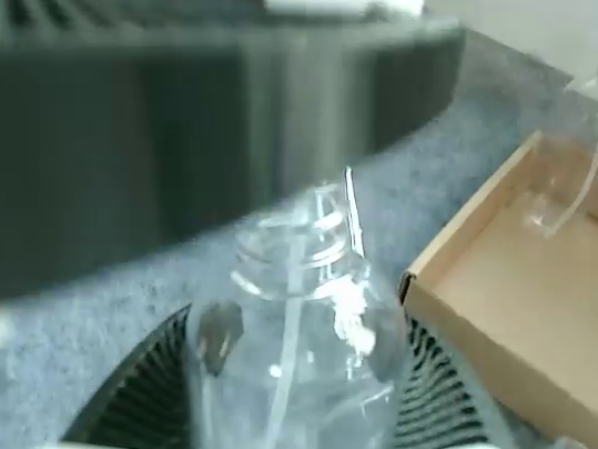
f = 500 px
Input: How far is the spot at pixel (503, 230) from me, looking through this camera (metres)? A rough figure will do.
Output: It's about 0.30 m away.
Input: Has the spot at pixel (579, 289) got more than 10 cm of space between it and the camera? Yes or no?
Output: Yes.
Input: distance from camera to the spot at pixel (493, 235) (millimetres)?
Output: 302 mm.
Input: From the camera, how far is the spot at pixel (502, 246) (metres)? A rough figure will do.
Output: Depth: 0.30 m.
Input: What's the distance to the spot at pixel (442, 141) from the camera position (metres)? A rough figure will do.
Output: Around 0.37 m.
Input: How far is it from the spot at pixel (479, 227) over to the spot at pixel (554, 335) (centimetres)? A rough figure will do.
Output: Looks like 7 cm.
